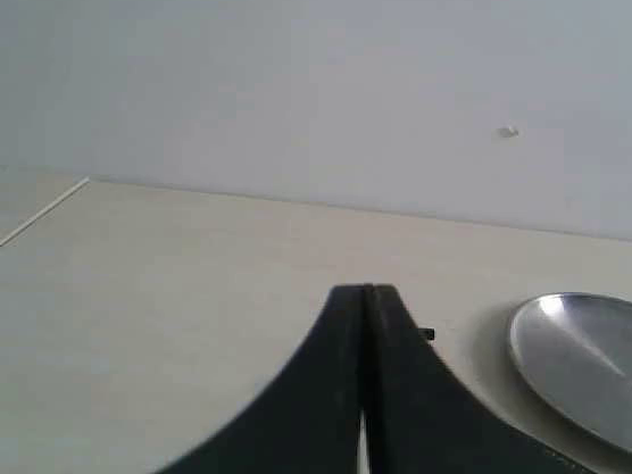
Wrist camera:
> How far away is the plate at [618, 377] from the hand's fingertips? (in centimetres)
41.9 centimeters
